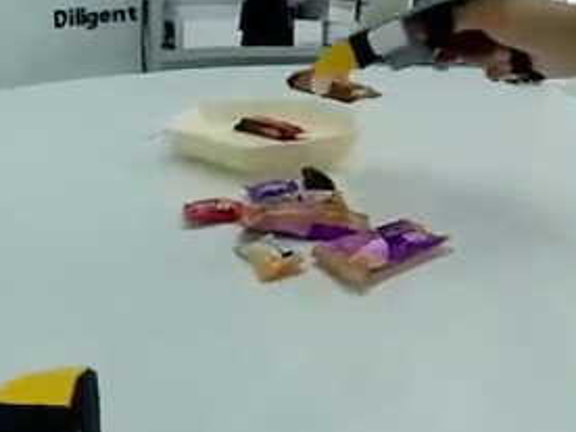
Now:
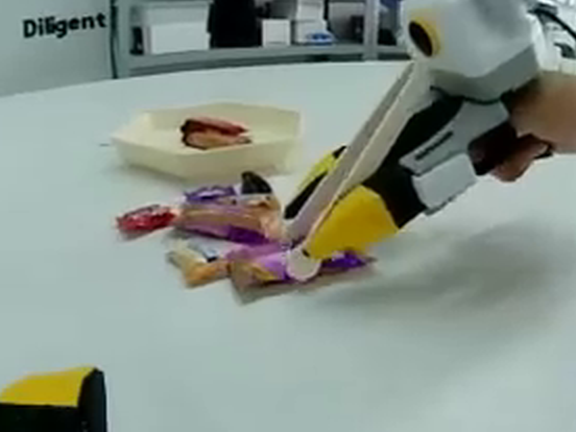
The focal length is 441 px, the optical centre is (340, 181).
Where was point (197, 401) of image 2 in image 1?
[286, 389]
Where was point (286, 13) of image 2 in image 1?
[319, 14]
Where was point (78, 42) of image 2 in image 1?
[108, 35]
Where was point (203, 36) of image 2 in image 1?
[235, 33]
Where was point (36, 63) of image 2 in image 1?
[65, 54]
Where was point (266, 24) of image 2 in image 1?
[298, 23]
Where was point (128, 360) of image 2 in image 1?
[210, 348]
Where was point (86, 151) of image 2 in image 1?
[135, 141]
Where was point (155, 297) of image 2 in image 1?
[230, 287]
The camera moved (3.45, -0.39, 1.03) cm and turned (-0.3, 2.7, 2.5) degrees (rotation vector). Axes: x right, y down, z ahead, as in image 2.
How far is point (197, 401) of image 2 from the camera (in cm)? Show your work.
In image 1: (286, 389)
Lens distortion: too large to triangulate
Estimated depth ≈ 16.9 cm
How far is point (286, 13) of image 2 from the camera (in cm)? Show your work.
In image 1: (319, 14)
Lens distortion: too large to triangulate
Estimated depth ≈ 273.5 cm
